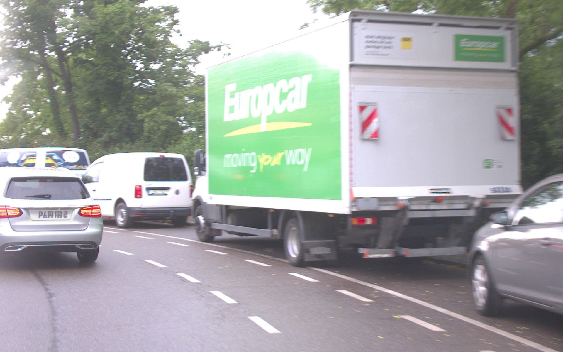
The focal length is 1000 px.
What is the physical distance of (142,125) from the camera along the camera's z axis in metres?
33.0

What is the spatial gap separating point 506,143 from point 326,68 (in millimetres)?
2596

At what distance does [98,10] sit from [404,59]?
24.9 metres

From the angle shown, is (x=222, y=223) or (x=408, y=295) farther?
(x=222, y=223)

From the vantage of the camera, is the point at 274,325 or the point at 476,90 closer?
the point at 274,325

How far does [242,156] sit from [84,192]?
3.51 m

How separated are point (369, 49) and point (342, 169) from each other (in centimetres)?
158

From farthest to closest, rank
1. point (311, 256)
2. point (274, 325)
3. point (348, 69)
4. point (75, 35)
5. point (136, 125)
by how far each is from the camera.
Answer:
1. point (136, 125)
2. point (75, 35)
3. point (311, 256)
4. point (348, 69)
5. point (274, 325)

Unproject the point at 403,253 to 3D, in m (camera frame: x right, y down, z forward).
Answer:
(1.63, 1.06, 13.21)

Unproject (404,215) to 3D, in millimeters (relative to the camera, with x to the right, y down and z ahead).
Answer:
(1616, 555, 13022)

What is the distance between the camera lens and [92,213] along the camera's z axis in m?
14.1

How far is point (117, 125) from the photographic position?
112 ft

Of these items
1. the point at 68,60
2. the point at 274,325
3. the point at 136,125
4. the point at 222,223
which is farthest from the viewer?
the point at 68,60

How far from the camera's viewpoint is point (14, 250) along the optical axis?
13687 mm

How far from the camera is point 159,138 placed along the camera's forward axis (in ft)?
107

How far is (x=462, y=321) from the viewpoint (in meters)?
9.91

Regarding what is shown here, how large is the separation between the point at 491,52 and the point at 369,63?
1.78 metres

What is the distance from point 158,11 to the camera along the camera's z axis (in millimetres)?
32878

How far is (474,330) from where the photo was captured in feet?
31.2

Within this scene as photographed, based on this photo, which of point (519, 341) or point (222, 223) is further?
point (222, 223)

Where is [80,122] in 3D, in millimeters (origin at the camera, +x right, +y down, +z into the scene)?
(-8330, -2059, 41990)

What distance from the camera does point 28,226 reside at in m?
13.7

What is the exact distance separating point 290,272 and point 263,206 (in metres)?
1.78
